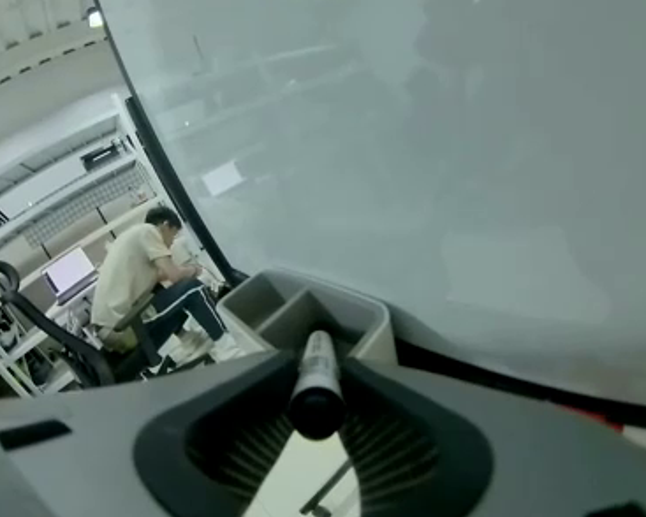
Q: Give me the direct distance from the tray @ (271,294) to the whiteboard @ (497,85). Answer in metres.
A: The distance of the tray @ (271,294) from the whiteboard @ (497,85) is about 0.258 m.
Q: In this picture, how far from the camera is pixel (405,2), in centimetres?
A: The camera sees pixel (405,2) at a depth of 5.5 cm.
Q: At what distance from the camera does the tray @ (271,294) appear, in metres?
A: The tray @ (271,294) has a depth from the camera of 0.278 m.
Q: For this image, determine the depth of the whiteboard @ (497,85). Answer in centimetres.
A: The estimated depth of the whiteboard @ (497,85) from the camera is 5.7 cm.
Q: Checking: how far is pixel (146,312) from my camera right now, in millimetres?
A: The depth of pixel (146,312) is 1189 mm.
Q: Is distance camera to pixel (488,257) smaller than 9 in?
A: Yes.
